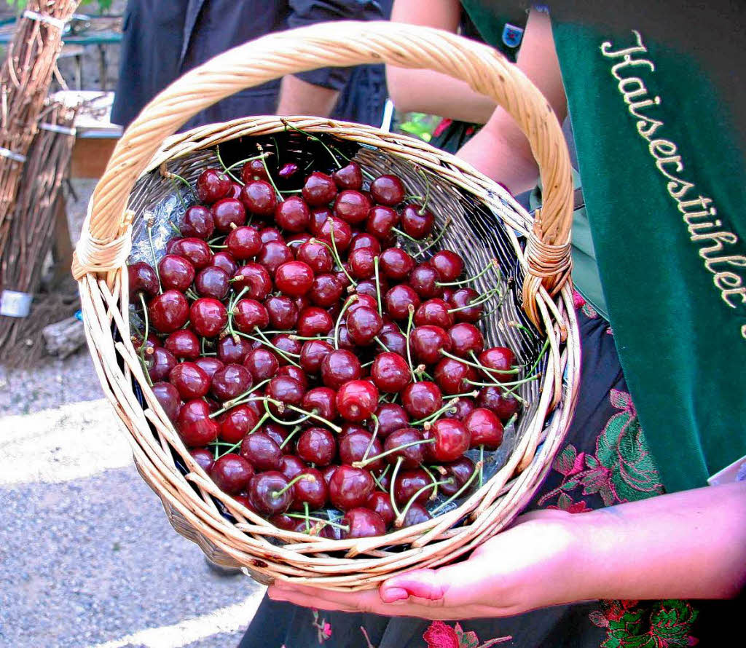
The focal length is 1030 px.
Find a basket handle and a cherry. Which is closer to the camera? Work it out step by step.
Basket handle: at (322, 54), depth: about 53.9 cm
Cherry: at (196, 424), depth: about 61.5 cm
Comparison: 53.9 < 61.5
Closer to the camera: basket handle
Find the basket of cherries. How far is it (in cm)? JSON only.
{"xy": [328, 338], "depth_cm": 69.1}
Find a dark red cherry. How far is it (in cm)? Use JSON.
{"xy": [231, 473], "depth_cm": 59.8}
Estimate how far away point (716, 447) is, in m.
0.606
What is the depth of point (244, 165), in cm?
75.1
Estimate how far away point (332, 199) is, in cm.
75.3
